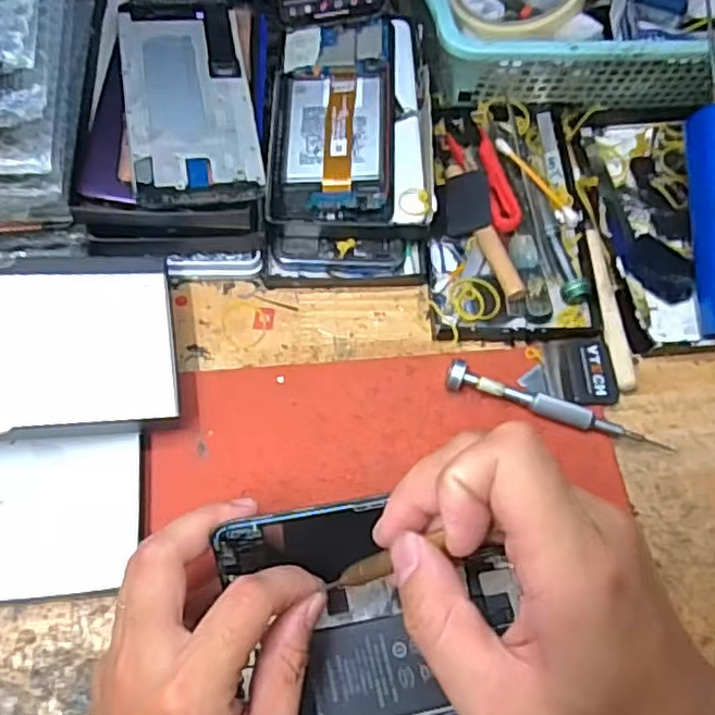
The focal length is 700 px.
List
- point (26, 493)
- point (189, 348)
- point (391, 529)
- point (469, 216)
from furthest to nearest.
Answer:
point (469, 216) > point (189, 348) > point (26, 493) > point (391, 529)

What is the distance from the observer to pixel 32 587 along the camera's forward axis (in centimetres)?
33.9

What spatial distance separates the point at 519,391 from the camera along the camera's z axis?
1.284 feet

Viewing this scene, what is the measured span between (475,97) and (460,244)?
4.17 inches

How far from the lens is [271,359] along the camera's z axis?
15.93 inches

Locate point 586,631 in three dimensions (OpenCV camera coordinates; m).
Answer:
(0.065, 0.078, 0.201)

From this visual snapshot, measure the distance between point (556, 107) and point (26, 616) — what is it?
0.444 metres

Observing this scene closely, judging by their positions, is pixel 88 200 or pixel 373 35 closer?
pixel 88 200

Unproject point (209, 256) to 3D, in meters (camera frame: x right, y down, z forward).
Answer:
(-0.089, -0.060, 0.417)

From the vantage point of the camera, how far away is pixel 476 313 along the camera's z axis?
420mm

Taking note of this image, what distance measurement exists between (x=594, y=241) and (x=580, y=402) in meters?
0.105

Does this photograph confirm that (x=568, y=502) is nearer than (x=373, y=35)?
Yes

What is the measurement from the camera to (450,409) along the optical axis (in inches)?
15.49

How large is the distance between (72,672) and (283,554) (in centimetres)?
12.5

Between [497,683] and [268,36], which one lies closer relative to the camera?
[497,683]

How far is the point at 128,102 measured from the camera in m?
0.391

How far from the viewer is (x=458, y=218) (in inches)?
17.62

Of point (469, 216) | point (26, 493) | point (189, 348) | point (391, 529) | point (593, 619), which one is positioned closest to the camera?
point (593, 619)

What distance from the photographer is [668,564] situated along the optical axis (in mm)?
369

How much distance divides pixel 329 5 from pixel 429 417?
273mm

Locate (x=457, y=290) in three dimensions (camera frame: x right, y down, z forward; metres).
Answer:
(0.059, -0.040, 0.423)

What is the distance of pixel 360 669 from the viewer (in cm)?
32.1

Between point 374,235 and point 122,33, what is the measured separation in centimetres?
18.9
